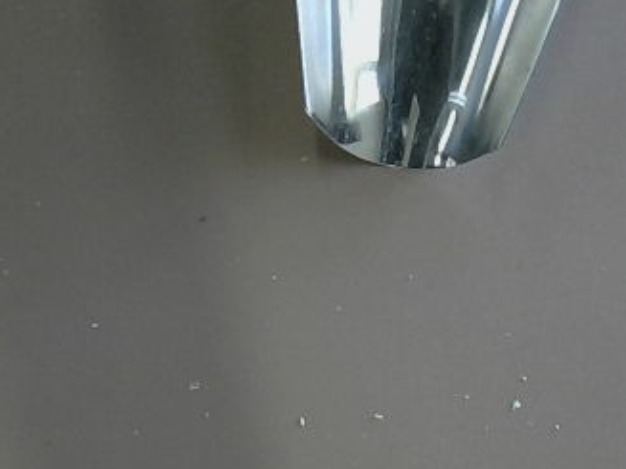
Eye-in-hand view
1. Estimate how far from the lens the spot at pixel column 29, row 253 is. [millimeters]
I'd say 336 millimeters.
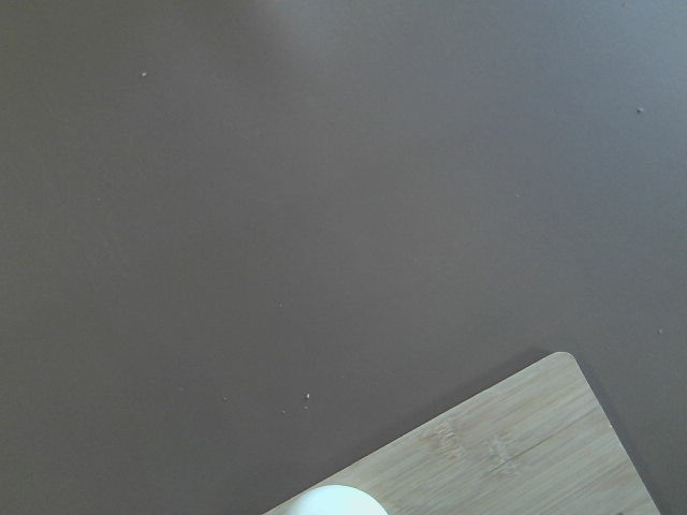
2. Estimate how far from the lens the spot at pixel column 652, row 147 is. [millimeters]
I'd say 326 millimeters.
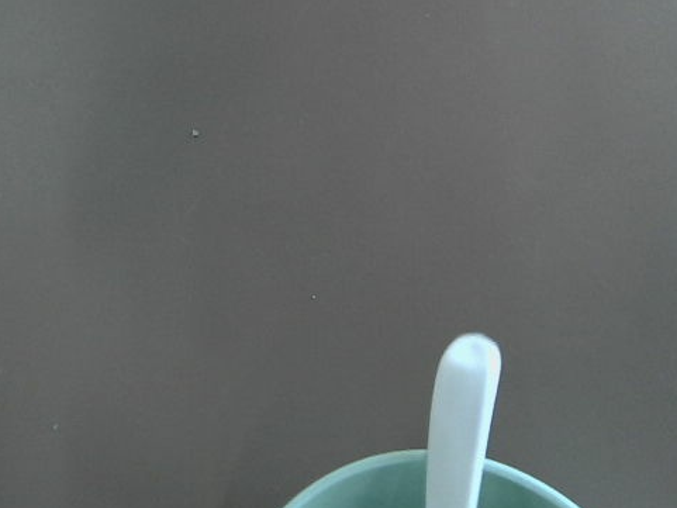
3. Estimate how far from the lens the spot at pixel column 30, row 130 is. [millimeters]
I'd say 329 millimeters.
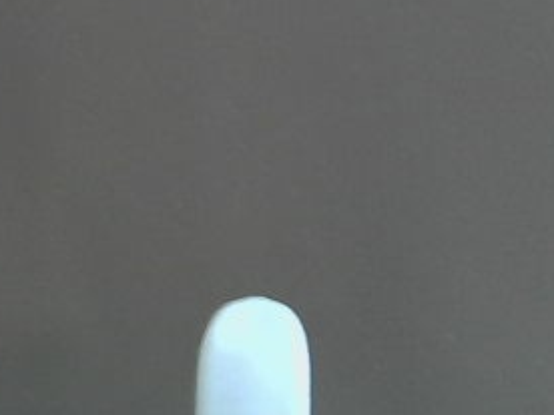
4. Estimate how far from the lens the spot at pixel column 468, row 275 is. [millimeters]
I'd say 275 millimeters.
